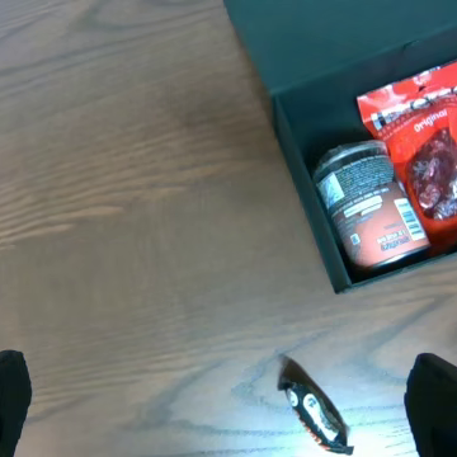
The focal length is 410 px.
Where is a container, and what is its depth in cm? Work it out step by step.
Location: (367, 203)
Edges: (342, 146), (394, 262)
Size in the image = √((394 - 342)² + (262 - 146)²) = 127 px
Actual size ≈ 10.6 cm
Distance from the camera = focal length · actual size / size in the image = 410 · 10.6 / 127 = 34.2 cm
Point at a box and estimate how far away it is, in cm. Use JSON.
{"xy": [333, 48], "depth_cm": 36.9}
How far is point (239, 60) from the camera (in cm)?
46.3
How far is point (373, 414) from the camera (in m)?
0.372
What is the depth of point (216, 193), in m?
0.439
